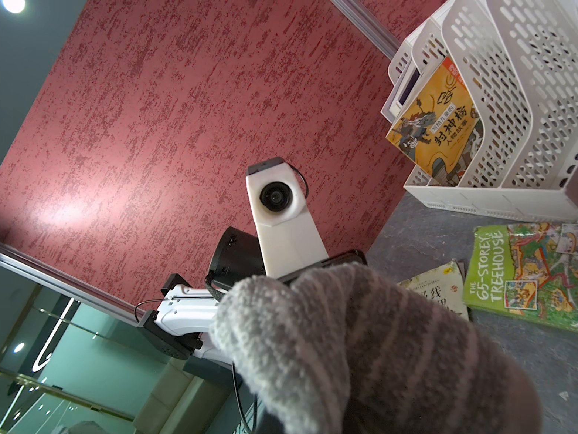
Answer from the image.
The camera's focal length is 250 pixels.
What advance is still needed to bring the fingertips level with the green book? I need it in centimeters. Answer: 18.5 cm.
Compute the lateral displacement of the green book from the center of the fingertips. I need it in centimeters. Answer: 32.8 cm right.
